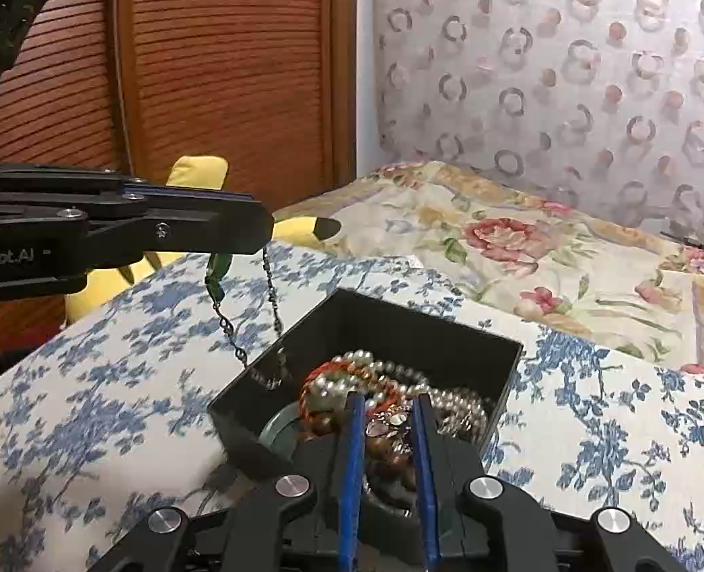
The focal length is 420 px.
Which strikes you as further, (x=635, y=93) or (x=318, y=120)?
(x=635, y=93)

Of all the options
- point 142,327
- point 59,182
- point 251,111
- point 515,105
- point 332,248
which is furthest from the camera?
point 515,105

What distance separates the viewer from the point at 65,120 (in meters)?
0.67

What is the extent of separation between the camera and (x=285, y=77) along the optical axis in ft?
3.65

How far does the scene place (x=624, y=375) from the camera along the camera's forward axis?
26.2 cm

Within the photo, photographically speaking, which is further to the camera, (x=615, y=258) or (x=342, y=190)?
(x=342, y=190)

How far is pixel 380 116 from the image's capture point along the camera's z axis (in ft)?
7.30

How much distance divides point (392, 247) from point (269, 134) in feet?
1.66

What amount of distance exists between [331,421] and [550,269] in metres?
0.88

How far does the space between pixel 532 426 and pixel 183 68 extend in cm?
99.2

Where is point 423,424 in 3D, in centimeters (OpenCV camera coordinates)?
(1.8, 3.5, 10.1)

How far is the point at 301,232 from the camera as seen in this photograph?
777 mm

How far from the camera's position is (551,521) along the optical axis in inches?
2.40

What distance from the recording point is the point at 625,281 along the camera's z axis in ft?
2.90

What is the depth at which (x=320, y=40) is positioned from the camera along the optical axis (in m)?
1.16

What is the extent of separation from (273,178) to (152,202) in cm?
116.2

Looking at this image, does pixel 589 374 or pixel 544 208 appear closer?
pixel 589 374

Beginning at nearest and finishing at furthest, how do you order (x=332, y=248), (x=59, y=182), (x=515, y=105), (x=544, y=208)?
(x=59, y=182), (x=332, y=248), (x=544, y=208), (x=515, y=105)

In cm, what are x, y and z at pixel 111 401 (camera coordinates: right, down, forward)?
(-18.8, 8.6, 27.4)

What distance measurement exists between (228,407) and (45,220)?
6.19 inches

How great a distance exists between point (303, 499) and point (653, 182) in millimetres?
2091

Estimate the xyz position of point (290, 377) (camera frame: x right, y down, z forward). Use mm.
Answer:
(-39, 57, 253)

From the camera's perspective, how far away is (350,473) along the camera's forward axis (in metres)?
0.08
